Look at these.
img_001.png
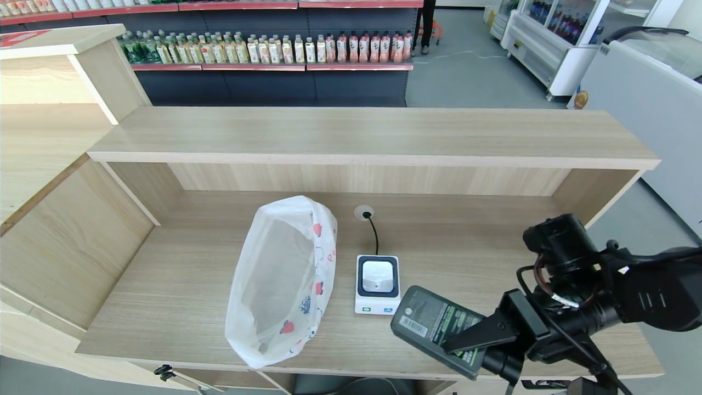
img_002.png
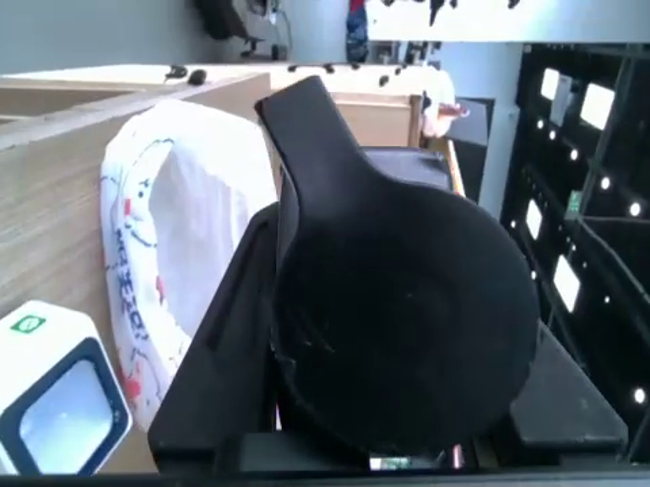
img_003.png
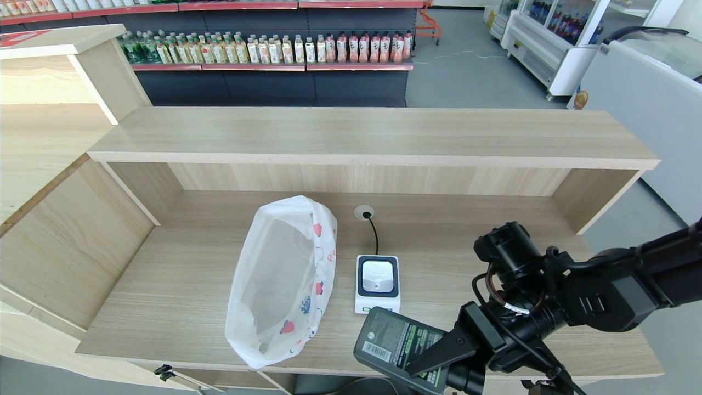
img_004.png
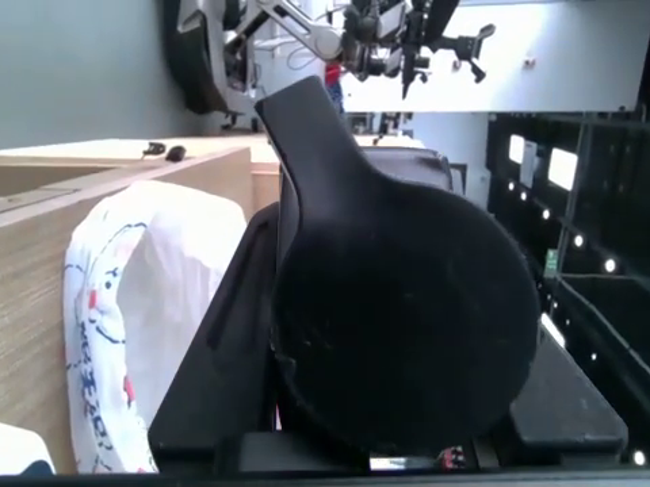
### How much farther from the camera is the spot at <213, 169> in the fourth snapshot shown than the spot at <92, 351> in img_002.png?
29.9 cm

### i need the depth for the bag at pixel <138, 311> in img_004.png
43.9 cm

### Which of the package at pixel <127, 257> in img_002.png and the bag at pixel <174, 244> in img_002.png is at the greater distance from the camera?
the bag

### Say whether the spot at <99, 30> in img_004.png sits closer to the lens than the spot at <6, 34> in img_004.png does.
no

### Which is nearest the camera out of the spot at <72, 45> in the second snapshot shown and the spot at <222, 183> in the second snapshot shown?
the spot at <222, 183> in the second snapshot shown

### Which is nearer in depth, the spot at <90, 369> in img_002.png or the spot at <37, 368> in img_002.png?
the spot at <37, 368> in img_002.png

